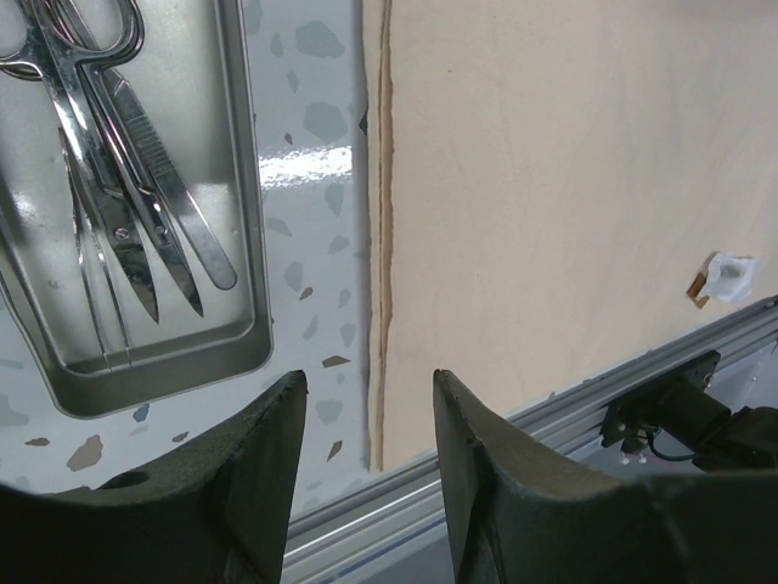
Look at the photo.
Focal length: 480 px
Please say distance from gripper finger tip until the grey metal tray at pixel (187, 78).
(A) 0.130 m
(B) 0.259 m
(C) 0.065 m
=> A
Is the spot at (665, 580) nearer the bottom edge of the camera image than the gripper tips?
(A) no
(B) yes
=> B
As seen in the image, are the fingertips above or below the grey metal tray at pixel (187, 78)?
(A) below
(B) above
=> A
